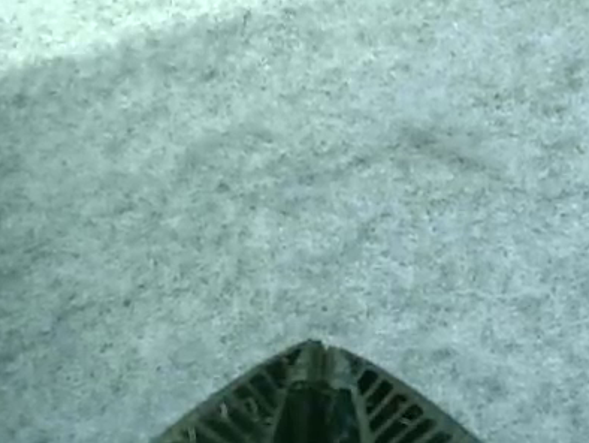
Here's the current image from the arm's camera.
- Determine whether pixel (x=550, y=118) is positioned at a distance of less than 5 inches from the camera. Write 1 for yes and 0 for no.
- 0
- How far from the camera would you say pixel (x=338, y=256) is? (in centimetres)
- Close to 17.5 centimetres.
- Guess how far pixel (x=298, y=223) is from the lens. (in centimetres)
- It's 18.0 centimetres away.
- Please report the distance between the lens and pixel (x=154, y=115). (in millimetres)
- That's 201 millimetres.
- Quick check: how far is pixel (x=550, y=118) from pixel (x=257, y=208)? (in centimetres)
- The distance is about 8.6 centimetres.
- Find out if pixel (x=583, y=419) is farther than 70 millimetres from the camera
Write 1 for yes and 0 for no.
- 1
